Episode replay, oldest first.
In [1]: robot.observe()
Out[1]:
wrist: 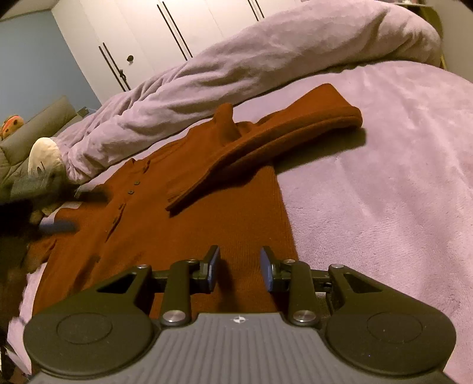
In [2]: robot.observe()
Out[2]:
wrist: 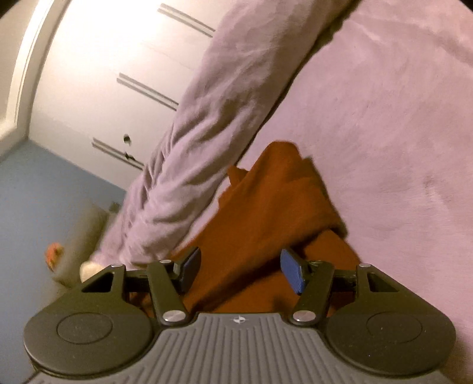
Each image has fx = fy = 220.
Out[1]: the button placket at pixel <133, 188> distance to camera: 0.356 m
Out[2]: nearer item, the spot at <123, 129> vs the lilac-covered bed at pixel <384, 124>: the lilac-covered bed at pixel <384, 124>
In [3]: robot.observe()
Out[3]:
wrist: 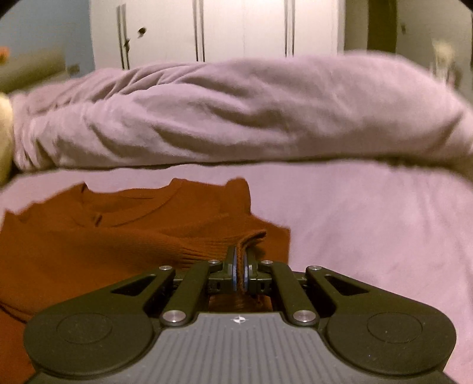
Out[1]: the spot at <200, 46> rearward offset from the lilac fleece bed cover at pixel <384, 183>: 1.594 m
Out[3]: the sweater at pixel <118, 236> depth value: 0.180 m
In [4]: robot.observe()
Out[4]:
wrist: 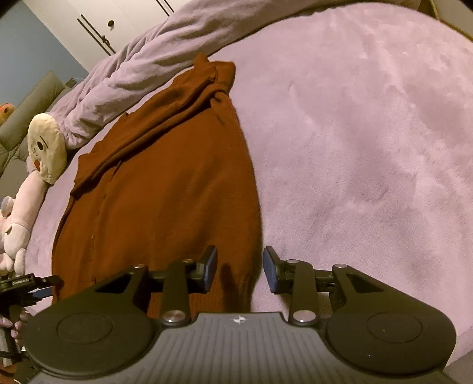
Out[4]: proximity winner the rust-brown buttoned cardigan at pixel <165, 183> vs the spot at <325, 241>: the spot at <325, 241>
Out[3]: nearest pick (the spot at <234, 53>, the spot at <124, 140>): the spot at <124, 140>
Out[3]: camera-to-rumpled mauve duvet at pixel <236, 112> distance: 0.320 m
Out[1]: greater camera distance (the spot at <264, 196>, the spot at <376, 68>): the spot at <376, 68>
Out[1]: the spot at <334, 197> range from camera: 0.171 m
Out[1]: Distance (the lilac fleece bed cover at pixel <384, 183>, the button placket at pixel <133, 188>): 0.368 m
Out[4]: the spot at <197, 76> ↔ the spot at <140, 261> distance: 0.311 m
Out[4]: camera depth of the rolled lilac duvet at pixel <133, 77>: 0.499 m
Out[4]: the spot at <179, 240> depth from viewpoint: 0.187 m
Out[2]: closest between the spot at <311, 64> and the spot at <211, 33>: the spot at <311, 64>
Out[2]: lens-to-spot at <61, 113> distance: 1.751 m
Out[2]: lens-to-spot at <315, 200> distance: 0.156 m
